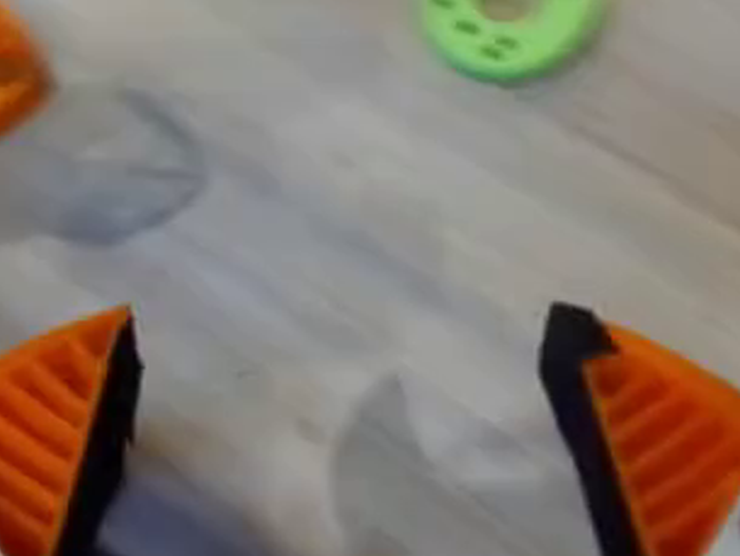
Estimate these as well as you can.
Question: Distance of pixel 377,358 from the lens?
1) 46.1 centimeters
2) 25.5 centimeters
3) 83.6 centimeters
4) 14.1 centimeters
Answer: 1

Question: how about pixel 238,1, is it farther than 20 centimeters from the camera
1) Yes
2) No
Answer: 1

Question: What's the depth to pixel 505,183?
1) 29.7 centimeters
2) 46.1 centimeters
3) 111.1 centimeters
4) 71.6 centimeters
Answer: 2

